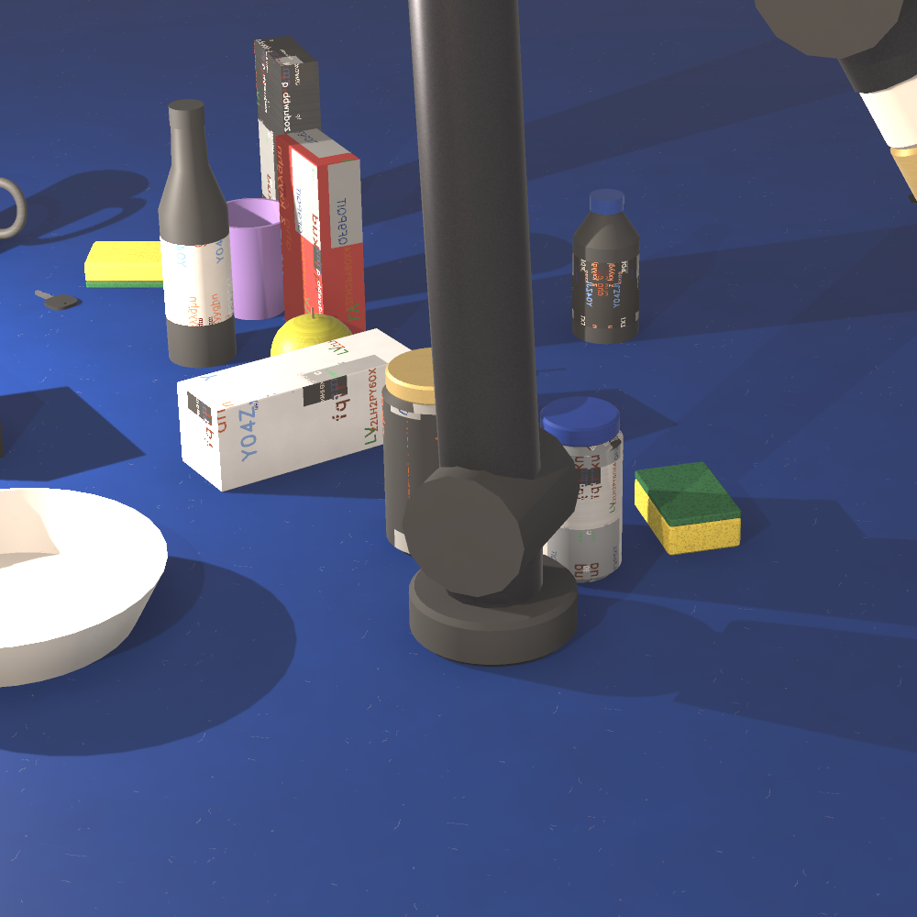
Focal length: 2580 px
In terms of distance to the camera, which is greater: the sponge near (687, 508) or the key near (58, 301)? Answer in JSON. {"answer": "key"}
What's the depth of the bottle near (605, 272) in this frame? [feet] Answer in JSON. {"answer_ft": 7.4}
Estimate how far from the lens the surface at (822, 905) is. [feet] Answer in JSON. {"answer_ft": 5.1}
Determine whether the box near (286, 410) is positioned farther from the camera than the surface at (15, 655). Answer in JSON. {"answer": true}
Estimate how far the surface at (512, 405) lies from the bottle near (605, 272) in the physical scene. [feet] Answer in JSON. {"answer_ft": 1.8}
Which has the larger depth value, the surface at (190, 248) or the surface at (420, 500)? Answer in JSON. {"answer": "surface at (190, 248)"}
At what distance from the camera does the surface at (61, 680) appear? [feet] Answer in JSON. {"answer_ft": 5.9}
